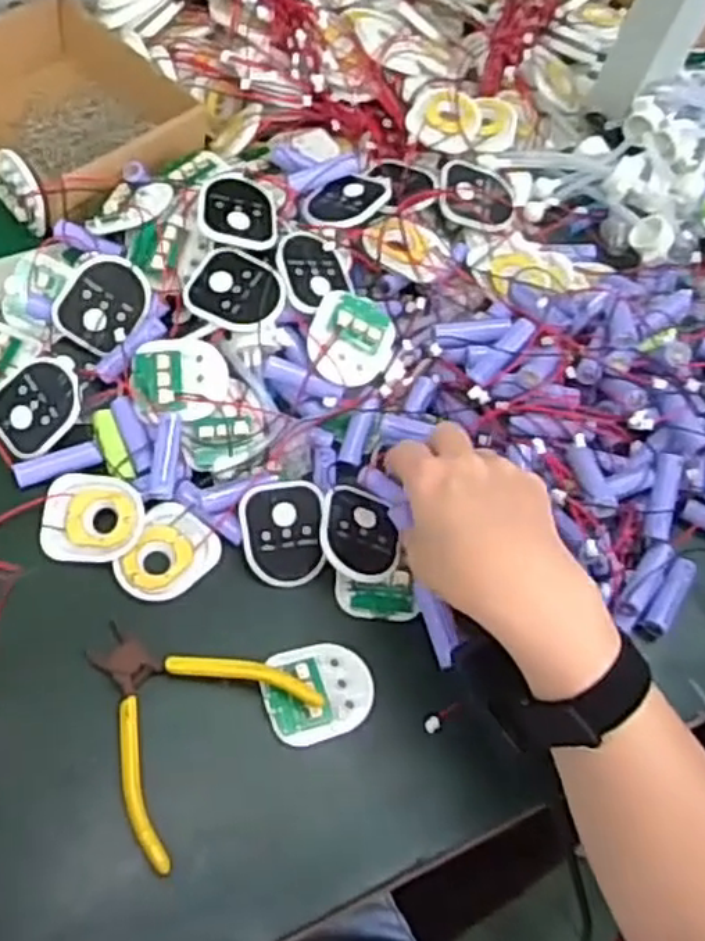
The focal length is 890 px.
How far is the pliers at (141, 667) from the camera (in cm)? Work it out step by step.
Opposite edges: (313, 687), (146, 862)
Real size across the view ~ 12.5 cm
Size in the image = sqrt((313 - 146)**2 + (862 - 687)**2) = 242 px
Depth = focal length * real size / size in the image = 890 * 12.5 / 242 = 46.0 cm
